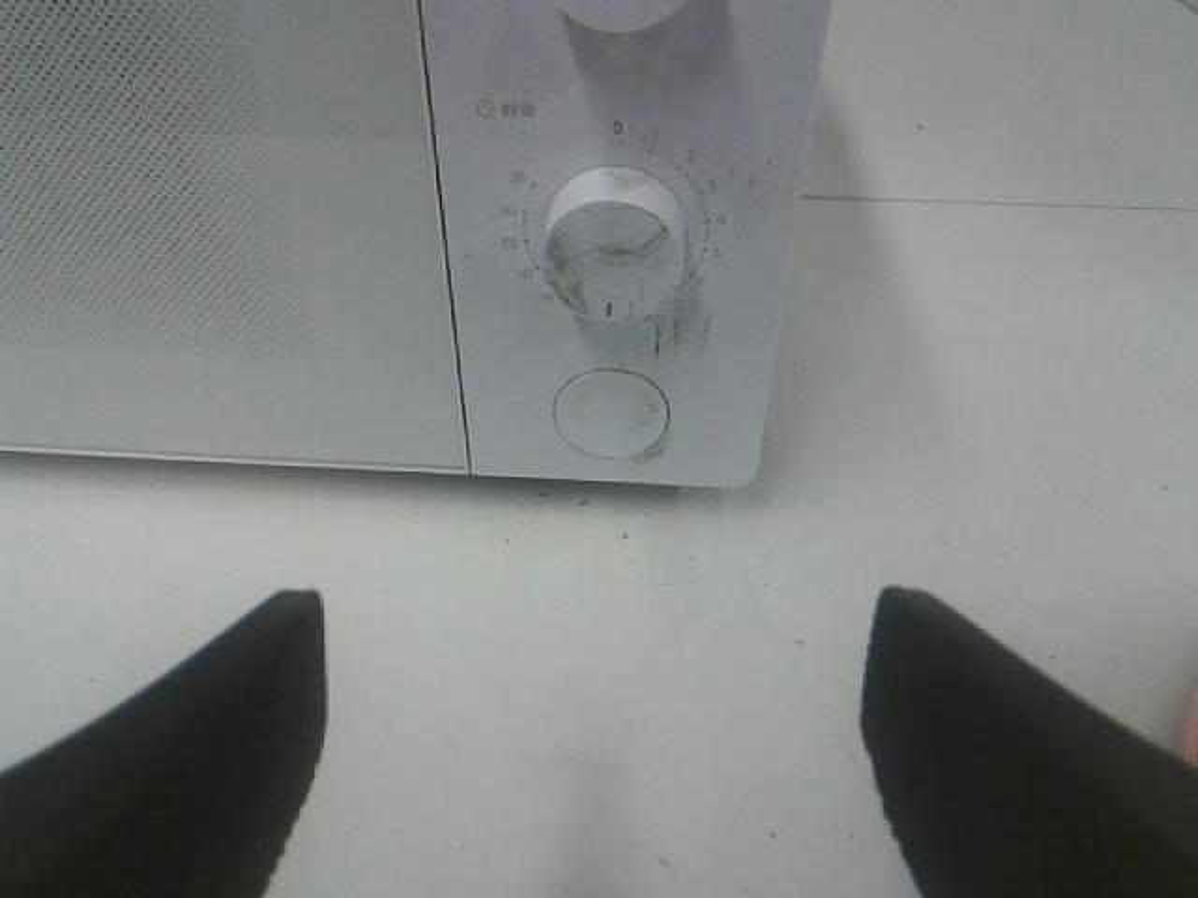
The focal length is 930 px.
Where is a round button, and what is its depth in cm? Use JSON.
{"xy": [609, 412], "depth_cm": 28.6}
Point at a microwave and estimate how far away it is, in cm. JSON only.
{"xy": [380, 234], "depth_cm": 25.4}
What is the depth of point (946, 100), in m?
0.619
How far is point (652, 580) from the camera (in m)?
0.295
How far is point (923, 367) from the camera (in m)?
0.385
